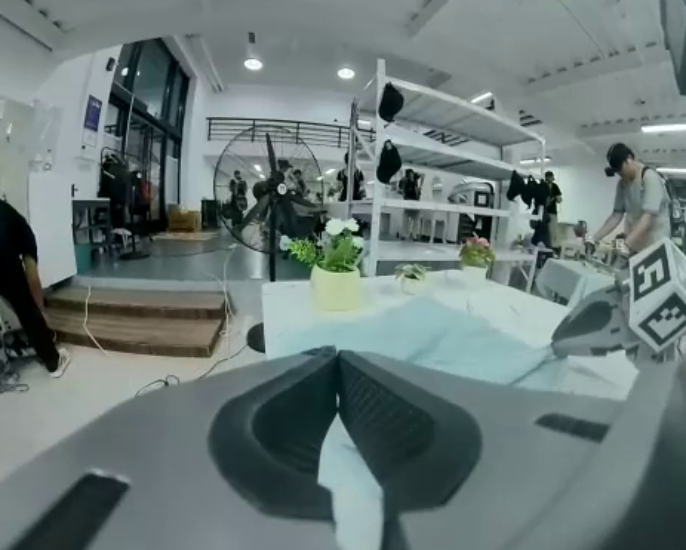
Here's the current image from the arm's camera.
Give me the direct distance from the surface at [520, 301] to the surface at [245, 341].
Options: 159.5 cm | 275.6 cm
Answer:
159.5 cm
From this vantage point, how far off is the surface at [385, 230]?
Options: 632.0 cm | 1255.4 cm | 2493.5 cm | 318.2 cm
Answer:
632.0 cm
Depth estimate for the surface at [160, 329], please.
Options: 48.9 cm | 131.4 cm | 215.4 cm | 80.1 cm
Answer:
131.4 cm
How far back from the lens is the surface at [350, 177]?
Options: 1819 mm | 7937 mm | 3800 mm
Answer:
1819 mm
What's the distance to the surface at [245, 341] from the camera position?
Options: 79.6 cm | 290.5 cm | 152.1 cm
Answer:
152.1 cm
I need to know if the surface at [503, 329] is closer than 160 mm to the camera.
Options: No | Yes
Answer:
No
